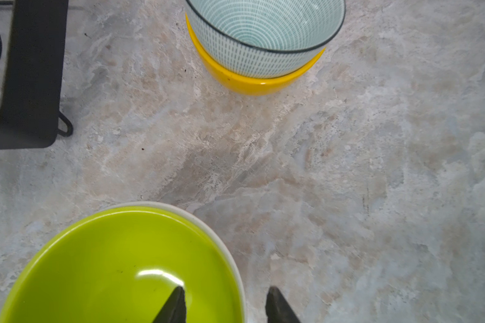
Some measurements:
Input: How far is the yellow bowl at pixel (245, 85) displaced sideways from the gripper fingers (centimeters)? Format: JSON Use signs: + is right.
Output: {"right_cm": 1.1}
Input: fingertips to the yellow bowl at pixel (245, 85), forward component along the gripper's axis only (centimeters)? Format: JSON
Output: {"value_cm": 11.2}
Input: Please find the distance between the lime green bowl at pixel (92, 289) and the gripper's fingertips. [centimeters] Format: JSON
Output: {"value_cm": 9.3}
